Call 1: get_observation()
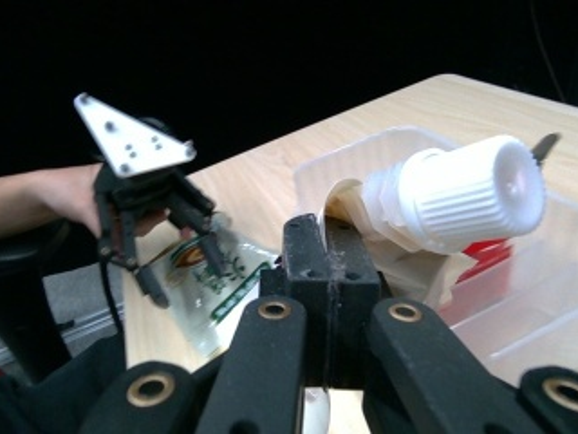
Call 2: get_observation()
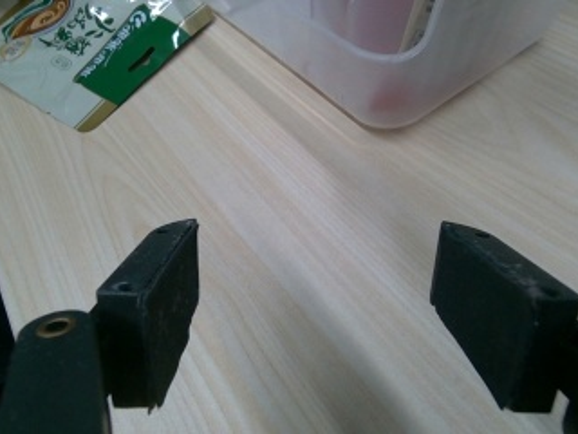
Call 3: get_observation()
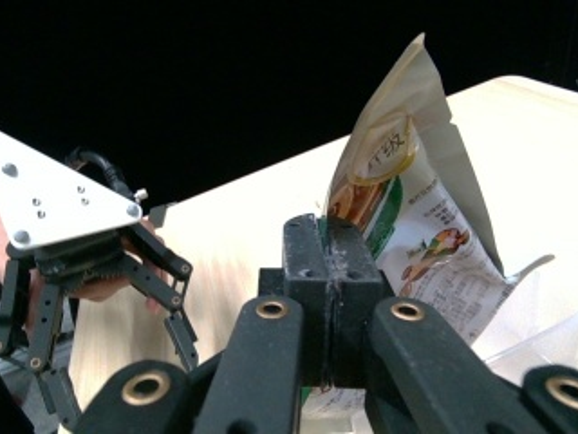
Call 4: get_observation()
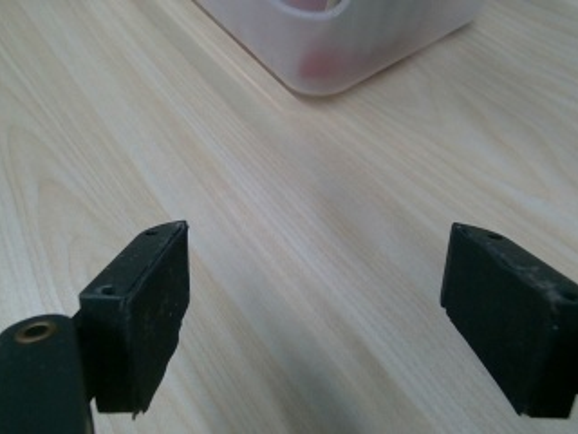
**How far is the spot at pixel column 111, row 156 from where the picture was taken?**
0.182 m

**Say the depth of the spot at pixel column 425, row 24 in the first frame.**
1.232 m

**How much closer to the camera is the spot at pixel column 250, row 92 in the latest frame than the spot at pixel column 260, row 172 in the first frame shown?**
0.367 m

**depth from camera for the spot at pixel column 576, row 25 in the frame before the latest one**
1.154 m

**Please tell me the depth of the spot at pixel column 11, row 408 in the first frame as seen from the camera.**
0.374 m

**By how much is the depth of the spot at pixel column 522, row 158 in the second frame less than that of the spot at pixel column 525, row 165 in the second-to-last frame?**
0.204 m

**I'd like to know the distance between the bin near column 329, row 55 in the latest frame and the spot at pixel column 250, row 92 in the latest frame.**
0.050 m

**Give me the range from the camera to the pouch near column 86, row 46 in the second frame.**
0.274 m

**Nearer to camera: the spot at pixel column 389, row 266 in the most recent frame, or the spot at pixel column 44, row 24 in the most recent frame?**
The spot at pixel column 389, row 266 in the most recent frame

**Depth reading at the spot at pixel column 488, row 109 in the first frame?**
0.563 m

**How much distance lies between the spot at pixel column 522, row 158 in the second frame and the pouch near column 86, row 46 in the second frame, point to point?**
0.284 m

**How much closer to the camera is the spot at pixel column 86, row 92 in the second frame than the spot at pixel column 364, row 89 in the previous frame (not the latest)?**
0.840 m

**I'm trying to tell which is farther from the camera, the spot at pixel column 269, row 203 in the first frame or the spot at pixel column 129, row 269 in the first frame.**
The spot at pixel column 269, row 203 in the first frame

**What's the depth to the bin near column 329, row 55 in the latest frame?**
0.169 m

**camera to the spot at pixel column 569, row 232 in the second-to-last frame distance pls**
0.311 m

